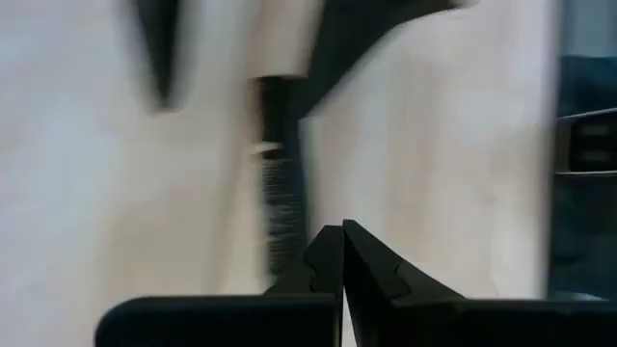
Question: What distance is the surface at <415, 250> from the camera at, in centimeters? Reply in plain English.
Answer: Along the camera's viewing axis, the surface at <415, 250> is 19.2 centimeters out.

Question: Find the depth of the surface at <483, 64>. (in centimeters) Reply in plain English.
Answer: The z-distance from the camera to the surface at <483, 64> is 22.0 centimeters.

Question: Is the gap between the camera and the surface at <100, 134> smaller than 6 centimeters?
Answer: no

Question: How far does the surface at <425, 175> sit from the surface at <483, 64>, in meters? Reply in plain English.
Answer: The distance separating the surface at <483, 64> and the surface at <425, 175> is roughly 0.096 meters.

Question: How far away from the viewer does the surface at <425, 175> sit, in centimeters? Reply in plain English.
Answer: The camera sees the surface at <425, 175> at a depth of 19.8 centimeters.

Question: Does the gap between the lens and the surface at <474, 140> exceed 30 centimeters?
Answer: no

